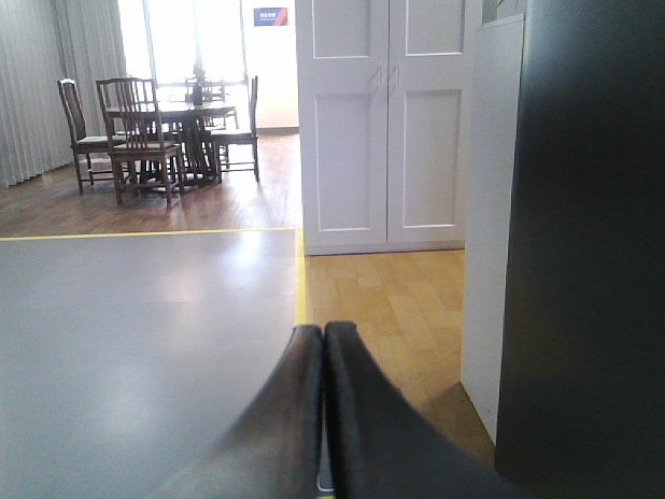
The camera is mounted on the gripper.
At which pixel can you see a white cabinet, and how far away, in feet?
<381, 113>, 7.9 ft
